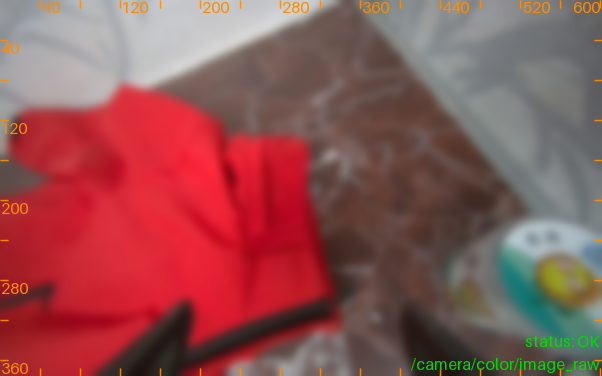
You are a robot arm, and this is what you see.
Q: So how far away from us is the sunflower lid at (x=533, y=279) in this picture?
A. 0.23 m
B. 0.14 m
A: B. 0.14 m
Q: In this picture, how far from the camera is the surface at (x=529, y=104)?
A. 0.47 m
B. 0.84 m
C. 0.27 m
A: C. 0.27 m
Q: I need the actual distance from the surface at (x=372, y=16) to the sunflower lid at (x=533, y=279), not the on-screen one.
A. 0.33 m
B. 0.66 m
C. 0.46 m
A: C. 0.46 m
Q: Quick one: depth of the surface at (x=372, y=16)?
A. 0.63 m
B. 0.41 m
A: B. 0.41 m
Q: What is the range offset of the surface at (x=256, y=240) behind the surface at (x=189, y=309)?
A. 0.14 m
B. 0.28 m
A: A. 0.14 m
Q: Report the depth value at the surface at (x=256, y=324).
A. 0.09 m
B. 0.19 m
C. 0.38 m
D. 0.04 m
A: B. 0.19 m
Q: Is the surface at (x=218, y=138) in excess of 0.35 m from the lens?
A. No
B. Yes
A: A. No
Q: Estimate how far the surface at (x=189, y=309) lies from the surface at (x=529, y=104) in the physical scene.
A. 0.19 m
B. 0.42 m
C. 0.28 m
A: B. 0.42 m
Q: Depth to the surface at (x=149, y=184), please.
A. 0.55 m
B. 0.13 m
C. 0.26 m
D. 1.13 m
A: C. 0.26 m
